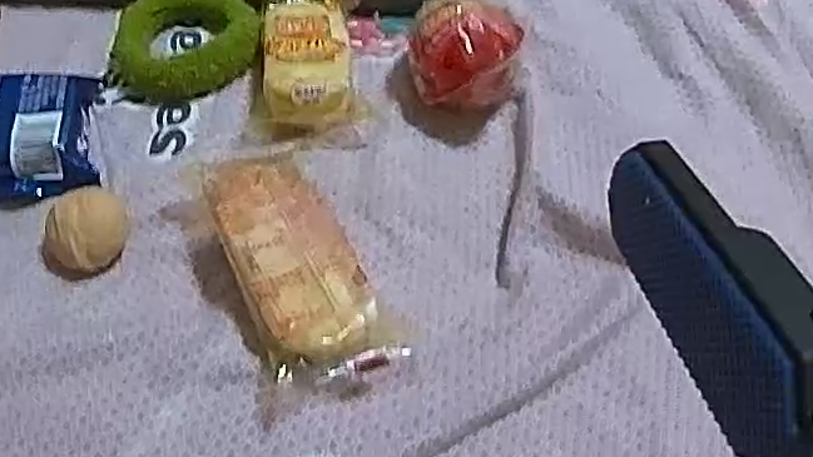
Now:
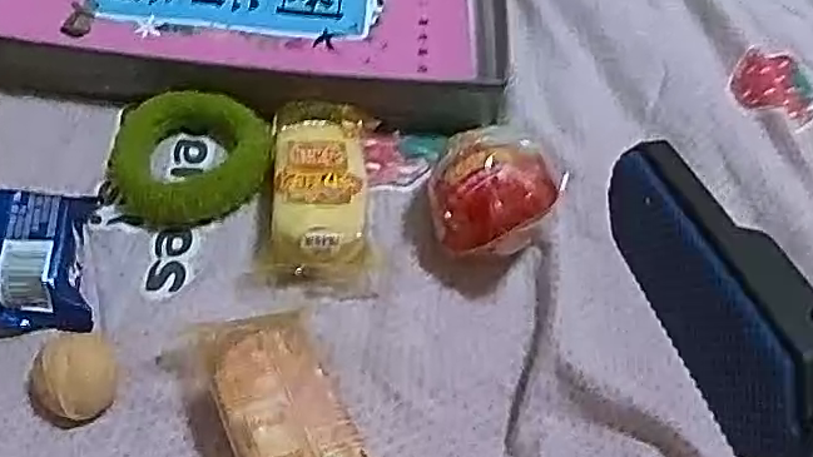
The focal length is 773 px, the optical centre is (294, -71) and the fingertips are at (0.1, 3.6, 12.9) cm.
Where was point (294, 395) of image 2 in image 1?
[291, 220]
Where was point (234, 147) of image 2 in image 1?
[226, 28]
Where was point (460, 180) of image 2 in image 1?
[434, 31]
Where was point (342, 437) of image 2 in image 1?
[339, 253]
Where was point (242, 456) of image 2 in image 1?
[245, 279]
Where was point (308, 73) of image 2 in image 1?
out of view
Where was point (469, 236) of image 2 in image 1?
[445, 81]
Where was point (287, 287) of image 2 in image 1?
[281, 142]
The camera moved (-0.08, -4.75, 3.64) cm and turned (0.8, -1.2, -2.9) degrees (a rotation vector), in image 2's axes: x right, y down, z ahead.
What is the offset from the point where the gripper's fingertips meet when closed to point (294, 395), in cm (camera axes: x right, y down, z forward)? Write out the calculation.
Match in image 1: (291, 220)
Lens distortion: too large to triangulate
Depth ≈ 21.9 cm
Right of the camera ≈ 0.0 cm
Down from the camera ≈ 15.2 cm
Offset = (right, down, depth) - fingertips = (0.0, 15.2, 21.9) - (0.1, 3.6, 12.9) = (-0.1, 11.6, 9.0) cm
Is that point where the fingertips would close? no
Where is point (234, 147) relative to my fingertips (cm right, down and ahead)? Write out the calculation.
Match in image 1: (226, 28)
Lens distortion: small
With the camera's turn undone = (226, 28) rotated by (-0.8, 1.2, 2.9) degrees = (237, 36)
Parallax in y = 36 - 147 = -111 px
Pixels from centre = 36 - (-71) = 107 px
Depth = (focal length · move down - pixels from centre · move ahead) / parallax = (773 · (-4.75) - 107 · 3.64) / (-111) = (-3671.75 - 389.48) / (-111) = -4061.23 / (-111) = 36.6 cm
Right of the camera ≈ -2.9 cm
Down from the camera ≈ 10.6 cm
Offset = (right, down, depth) - fingertips = (-2.9, 10.6, 36.6) - (0.1, 3.6, 12.9) = (-3.0, 7.0, 23.7) cm
Is that point where the fingertips would close? no
